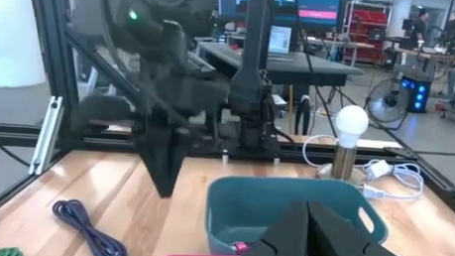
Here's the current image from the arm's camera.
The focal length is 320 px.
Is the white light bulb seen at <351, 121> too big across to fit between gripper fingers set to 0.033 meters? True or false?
true

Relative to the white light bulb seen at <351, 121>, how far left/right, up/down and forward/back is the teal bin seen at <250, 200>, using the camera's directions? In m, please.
left 0.166; down 0.121; back 0.125

